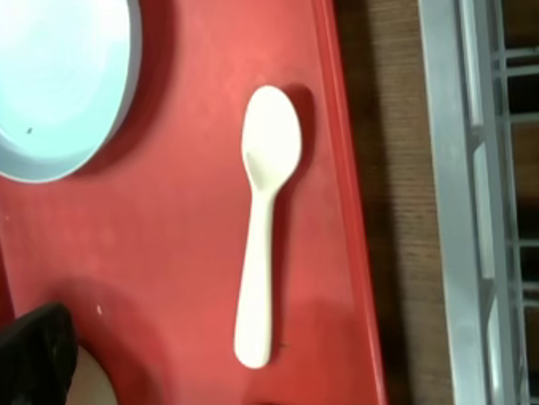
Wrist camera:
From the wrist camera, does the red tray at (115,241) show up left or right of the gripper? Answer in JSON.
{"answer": "left"}
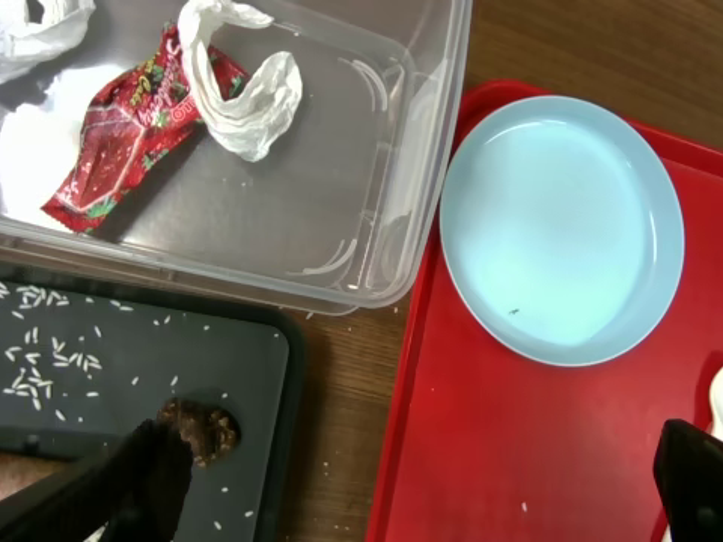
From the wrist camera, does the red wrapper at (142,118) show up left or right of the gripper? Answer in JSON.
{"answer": "left"}
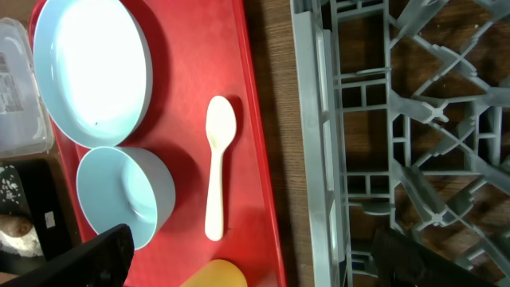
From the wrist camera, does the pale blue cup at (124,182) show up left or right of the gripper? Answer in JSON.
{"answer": "left"}
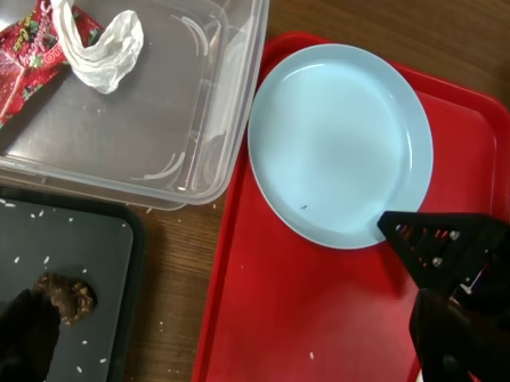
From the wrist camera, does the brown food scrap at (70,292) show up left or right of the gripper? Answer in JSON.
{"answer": "left"}
